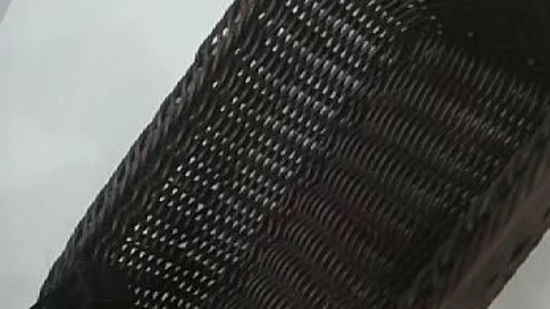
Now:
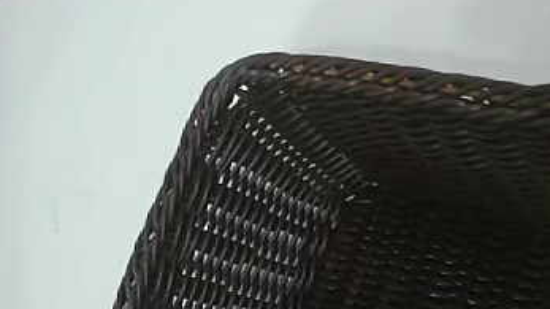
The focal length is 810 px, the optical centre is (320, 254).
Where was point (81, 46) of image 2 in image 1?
[72, 85]
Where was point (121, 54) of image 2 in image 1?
[111, 92]
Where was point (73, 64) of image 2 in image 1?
[64, 102]
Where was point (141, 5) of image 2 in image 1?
[132, 44]
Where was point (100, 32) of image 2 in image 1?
[91, 71]
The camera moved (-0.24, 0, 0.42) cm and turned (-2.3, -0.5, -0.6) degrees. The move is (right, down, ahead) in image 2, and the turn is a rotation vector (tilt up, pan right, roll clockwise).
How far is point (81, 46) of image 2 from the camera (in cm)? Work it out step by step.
Match in image 1: (72, 85)
Lens distortion: small
Corrected for the turn = (72, 85) rotated by (2.3, 0.5, 0.6) degrees = (79, 49)
Parallax in y = 49 − 46 = 3 px, too small to triangulate
Estimated depth ≈ 61.0 cm
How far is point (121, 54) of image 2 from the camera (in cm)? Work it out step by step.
Match in image 1: (111, 92)
Lens distortion: small
Corrected for the turn = (111, 92) rotated by (2.3, 0.5, 0.6) degrees = (119, 56)
Parallax in x = 119 − 121 = -2 px, too small to triangulate
Estimated depth ≈ 57.9 cm
